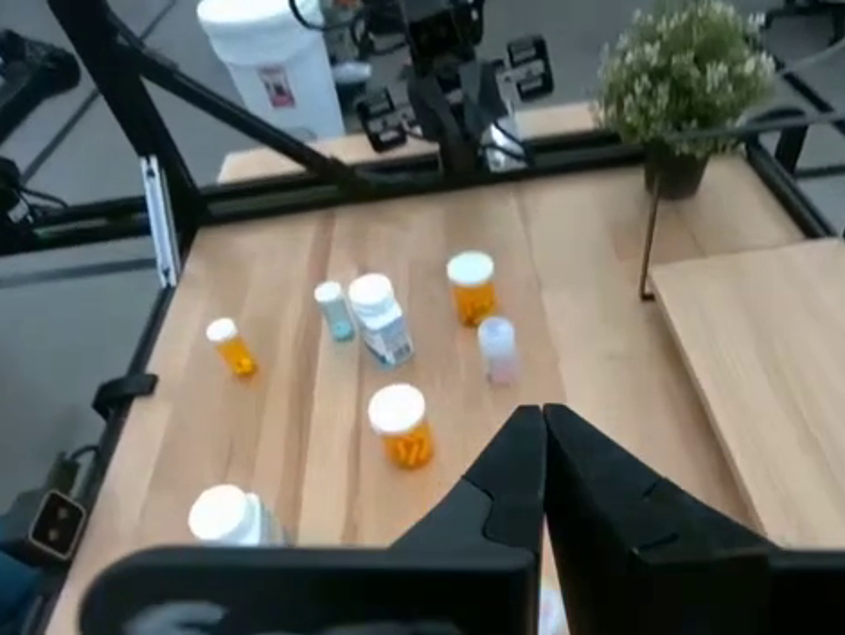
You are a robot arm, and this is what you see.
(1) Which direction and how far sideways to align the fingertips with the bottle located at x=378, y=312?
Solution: 0.105 metres left
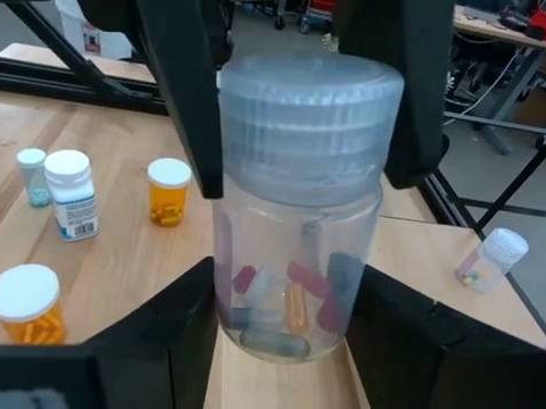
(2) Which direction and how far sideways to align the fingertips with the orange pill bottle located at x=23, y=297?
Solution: 0.162 metres left
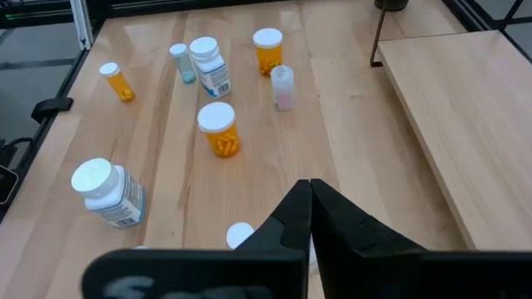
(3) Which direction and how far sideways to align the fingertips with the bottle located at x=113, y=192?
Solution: 0.185 metres left
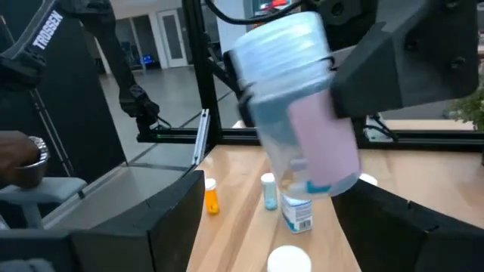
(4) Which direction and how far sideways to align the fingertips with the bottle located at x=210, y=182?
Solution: 0.067 metres left
